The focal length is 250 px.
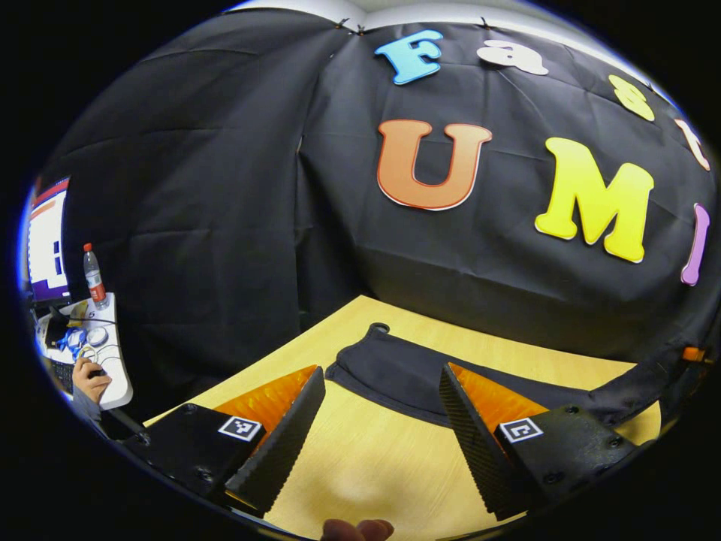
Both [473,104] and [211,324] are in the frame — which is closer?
[473,104]

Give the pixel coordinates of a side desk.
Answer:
(110, 368)

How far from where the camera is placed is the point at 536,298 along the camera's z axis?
0.546 m

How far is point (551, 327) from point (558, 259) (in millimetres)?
242

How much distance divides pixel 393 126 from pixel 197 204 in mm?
664

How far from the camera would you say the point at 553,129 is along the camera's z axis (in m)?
0.403

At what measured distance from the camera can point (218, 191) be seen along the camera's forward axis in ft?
2.072

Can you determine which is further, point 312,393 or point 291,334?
point 291,334

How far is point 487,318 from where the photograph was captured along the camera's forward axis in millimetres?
651

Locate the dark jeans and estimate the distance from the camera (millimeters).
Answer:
(405, 368), 478 millimeters

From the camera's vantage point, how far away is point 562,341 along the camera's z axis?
0.529 metres

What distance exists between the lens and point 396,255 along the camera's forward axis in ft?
2.329

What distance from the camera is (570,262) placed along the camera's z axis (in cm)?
46.9

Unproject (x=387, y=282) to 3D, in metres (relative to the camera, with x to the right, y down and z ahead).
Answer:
(0.085, 0.042, 0.764)

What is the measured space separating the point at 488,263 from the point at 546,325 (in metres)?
0.298

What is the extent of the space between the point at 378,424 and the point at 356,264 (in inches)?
22.37

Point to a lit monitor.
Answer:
[49, 240]

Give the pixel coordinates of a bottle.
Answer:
(93,275)

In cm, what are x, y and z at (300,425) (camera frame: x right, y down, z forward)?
(-3.3, 8.5, 9.3)

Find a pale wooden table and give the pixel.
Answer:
(376, 466)

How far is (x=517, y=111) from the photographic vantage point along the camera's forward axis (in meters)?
0.444

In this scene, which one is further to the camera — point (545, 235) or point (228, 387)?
point (545, 235)
